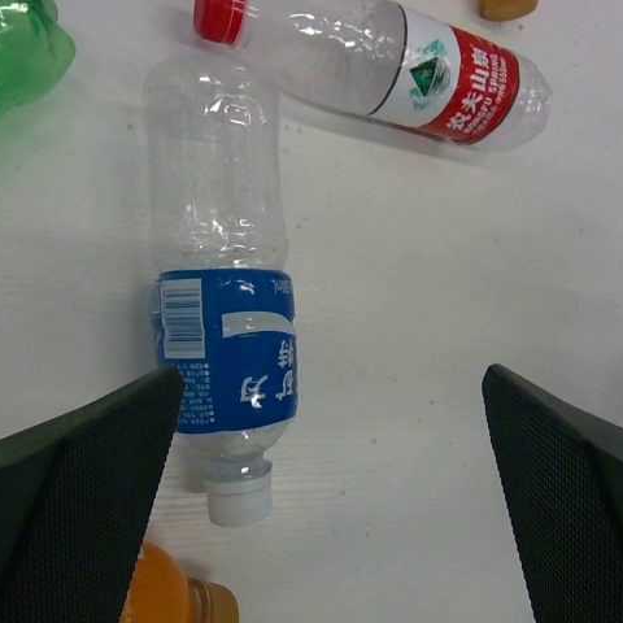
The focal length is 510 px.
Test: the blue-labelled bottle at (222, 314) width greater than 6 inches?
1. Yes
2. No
2
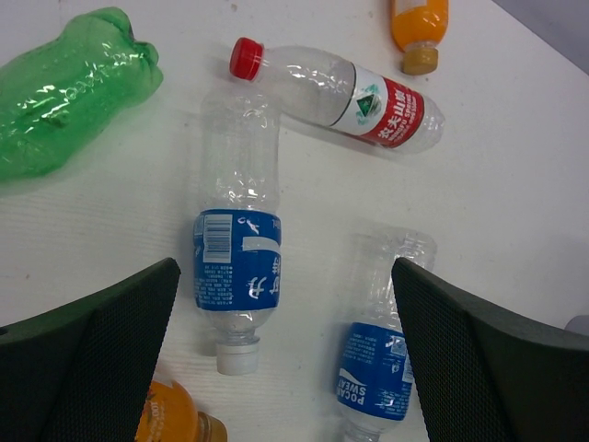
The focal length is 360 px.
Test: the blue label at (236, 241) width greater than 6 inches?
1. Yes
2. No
2
